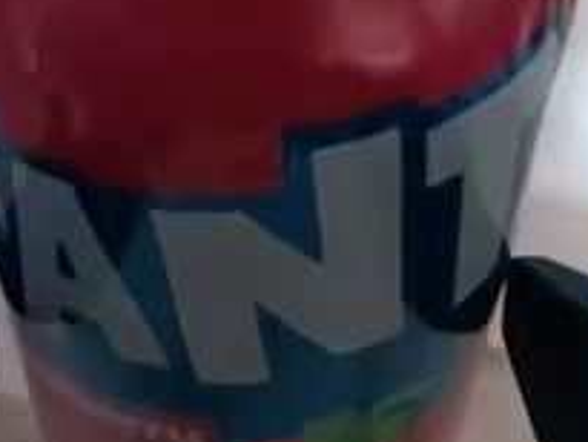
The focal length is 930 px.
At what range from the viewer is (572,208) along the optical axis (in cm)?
21.6

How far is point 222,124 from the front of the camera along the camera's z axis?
7.2cm

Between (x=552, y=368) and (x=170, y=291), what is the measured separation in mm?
42

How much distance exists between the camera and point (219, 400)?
0.095m

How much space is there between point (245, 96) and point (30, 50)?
0.018 metres

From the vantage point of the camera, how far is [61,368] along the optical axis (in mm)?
100

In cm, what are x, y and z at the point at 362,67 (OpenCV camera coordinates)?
(0.5, -1.2, 7.2)

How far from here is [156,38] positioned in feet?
0.229

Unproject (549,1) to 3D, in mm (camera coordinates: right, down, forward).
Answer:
(22, -19, 81)

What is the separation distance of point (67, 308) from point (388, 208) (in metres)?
0.033

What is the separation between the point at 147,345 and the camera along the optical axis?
90mm

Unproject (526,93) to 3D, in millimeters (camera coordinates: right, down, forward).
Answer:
(20, -11, 84)

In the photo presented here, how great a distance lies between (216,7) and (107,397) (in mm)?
48

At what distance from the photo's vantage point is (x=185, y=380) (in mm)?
93

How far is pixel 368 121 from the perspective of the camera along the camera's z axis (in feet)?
0.244

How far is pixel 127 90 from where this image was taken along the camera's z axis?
0.071 metres

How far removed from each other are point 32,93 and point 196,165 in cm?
1.5

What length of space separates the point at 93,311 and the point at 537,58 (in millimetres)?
47
